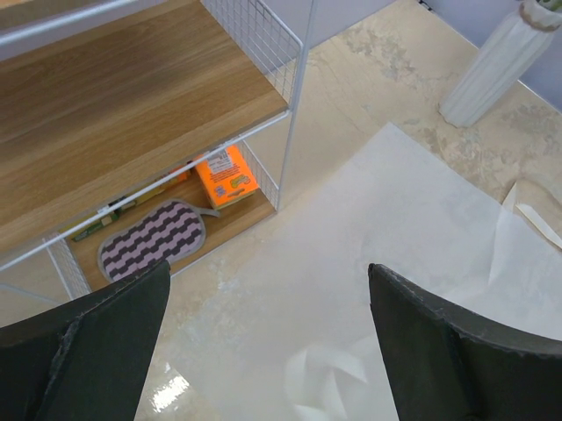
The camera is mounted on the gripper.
the orange pack lateral offset	Left 7.9 cm.
camera range to the orange pack	51.4 cm.
